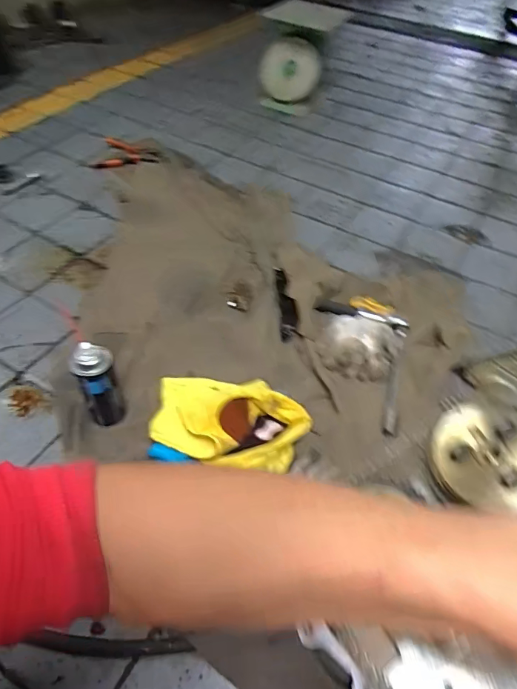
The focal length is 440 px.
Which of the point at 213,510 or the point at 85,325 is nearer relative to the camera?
the point at 213,510

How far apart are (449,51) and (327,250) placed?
5.158ft

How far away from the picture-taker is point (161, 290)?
2.998 feet

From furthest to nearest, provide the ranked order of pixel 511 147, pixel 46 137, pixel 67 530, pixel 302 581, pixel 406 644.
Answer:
pixel 511 147 → pixel 46 137 → pixel 406 644 → pixel 67 530 → pixel 302 581

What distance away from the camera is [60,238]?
39.03 inches

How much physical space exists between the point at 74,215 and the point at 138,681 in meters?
0.922

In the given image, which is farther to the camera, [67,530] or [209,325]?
[209,325]

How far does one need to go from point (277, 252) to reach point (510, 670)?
32.74 inches

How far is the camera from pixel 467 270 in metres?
1.071

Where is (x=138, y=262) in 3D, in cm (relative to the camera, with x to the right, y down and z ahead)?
(-25.8, -17.5, 95.0)

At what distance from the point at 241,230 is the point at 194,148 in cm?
39.0

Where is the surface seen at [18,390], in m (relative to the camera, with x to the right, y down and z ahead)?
(-0.406, 0.077, 0.749)

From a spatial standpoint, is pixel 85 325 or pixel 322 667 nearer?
pixel 322 667

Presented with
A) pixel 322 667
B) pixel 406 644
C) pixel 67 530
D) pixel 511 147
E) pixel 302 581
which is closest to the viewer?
pixel 302 581

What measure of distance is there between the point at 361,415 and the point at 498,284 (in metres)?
0.554

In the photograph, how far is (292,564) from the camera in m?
0.210

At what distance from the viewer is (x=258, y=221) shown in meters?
1.014

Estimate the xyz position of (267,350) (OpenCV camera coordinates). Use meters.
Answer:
(0.015, 0.010, 0.762)

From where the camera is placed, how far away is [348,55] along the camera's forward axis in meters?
1.869

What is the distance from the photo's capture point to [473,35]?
2006mm

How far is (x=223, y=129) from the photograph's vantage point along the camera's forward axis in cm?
144.5

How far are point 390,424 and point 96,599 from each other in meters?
0.613

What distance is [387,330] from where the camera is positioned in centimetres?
87.7
